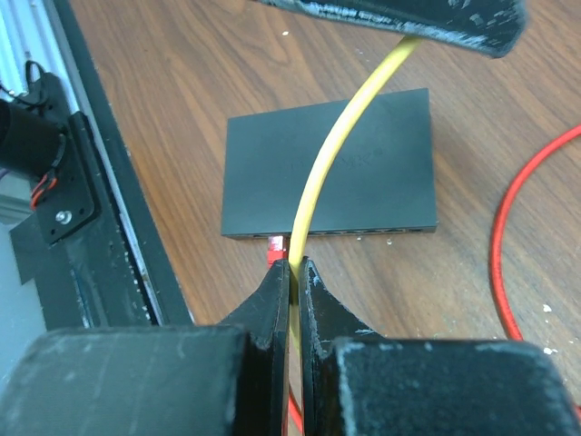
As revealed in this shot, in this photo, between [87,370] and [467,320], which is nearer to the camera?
[87,370]

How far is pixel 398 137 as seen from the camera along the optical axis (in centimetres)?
24.9

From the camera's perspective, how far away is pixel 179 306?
0.310 metres

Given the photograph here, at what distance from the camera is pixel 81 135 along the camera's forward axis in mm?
379

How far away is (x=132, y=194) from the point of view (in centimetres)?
35.2

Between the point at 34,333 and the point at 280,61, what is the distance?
0.353 metres

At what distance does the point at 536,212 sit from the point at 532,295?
0.055 m

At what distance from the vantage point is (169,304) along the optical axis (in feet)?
1.031

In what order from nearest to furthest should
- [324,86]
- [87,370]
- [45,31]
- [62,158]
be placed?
[87,370]
[324,86]
[62,158]
[45,31]

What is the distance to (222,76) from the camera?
34.0 cm

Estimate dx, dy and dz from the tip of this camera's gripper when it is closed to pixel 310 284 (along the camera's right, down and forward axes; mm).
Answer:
(6, 2, -34)

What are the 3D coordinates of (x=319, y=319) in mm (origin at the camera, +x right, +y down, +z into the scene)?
(5, 23, 88)

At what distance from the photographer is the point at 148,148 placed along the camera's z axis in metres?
0.353

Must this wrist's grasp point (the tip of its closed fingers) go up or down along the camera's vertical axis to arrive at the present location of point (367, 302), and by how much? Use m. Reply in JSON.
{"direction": "down", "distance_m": 0.039}

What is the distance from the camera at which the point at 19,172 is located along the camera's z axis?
0.352 m

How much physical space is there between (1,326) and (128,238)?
0.166 metres

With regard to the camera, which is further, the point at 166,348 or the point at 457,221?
the point at 457,221

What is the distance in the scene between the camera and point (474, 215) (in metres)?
0.246

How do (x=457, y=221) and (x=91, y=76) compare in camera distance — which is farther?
(x=91, y=76)

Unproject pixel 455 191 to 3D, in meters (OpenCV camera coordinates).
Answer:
(0.112, -0.023, 0.253)

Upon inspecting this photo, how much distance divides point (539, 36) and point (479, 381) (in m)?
0.312

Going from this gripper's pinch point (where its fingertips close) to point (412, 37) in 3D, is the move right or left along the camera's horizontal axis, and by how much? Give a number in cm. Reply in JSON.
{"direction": "right", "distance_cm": 3.9}

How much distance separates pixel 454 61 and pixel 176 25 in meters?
0.281

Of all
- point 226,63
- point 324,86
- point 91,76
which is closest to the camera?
point 324,86

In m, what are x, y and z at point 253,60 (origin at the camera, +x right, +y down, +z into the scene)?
(-0.041, -0.152, 0.332)

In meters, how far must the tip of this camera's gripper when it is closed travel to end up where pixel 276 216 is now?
0.120

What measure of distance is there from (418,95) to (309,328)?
0.715 feet
